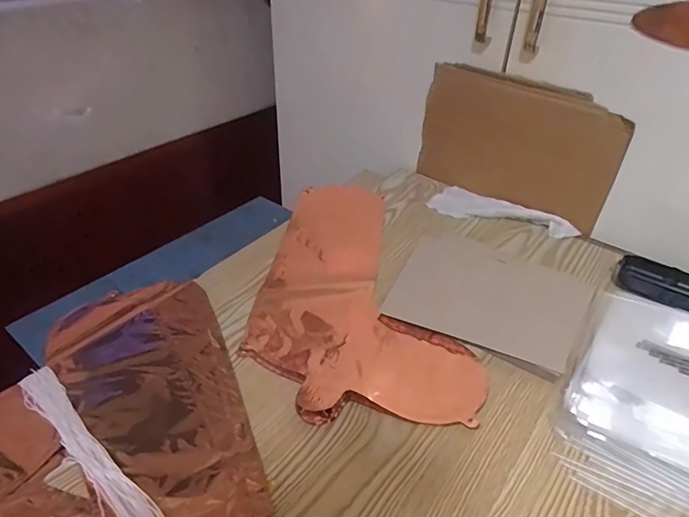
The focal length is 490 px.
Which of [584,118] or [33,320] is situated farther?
[584,118]

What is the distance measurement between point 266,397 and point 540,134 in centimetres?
52.8

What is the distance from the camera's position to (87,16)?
2.665 ft

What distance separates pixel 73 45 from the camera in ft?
2.683

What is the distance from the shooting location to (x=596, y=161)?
0.660m

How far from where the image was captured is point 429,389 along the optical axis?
18.66 inches

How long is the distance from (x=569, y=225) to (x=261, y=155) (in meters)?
0.645

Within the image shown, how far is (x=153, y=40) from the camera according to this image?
3.318ft

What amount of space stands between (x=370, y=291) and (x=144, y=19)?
2.522 feet

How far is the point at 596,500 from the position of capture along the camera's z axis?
395 millimetres

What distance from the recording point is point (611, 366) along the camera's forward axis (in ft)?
1.633

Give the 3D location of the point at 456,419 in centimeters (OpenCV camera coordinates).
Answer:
(10.2, 14.7, 44.9)

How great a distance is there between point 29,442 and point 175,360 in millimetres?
137

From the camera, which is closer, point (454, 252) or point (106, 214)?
point (454, 252)

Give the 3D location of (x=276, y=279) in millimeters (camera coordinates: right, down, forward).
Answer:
(-84, 27, 596)

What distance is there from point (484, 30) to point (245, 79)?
723mm

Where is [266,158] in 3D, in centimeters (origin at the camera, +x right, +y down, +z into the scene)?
(-17.5, -22.3, 108.2)

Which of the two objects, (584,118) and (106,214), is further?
(106,214)

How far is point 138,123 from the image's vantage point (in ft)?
3.673

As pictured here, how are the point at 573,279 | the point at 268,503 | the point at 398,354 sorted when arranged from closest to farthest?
the point at 268,503 → the point at 398,354 → the point at 573,279

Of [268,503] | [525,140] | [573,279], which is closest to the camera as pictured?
[268,503]

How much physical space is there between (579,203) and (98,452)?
2.187ft

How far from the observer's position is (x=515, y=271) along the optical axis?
62.8cm
